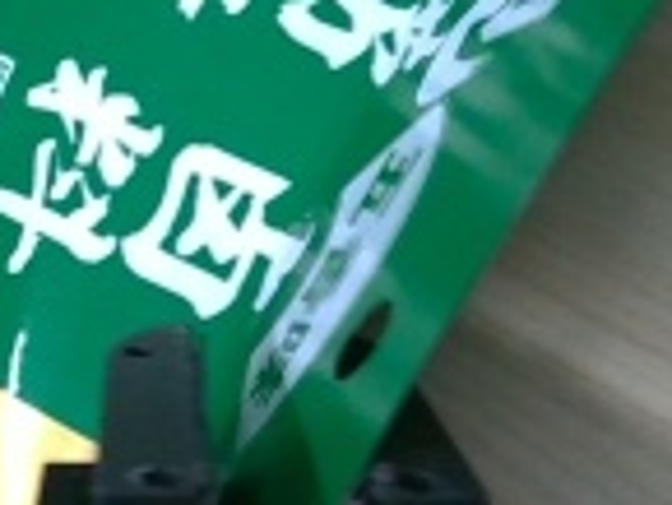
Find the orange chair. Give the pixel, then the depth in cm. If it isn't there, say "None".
None

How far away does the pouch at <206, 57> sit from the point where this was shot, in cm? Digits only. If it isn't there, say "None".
13.4

